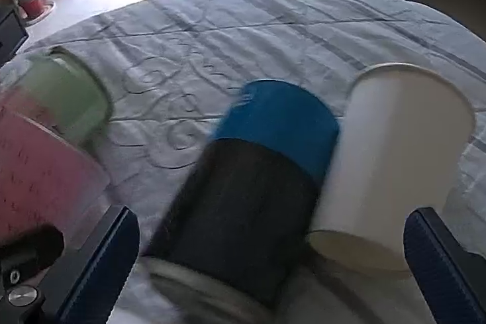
Compared with panning right, does panning the camera left carry more or less chance of the white paper cup blocking the middle of the view?

Less.

To spot the white paper cup near the end of an edge-to-edge sweep of the photo, should the sweep begin at the right or left edge?

Left.

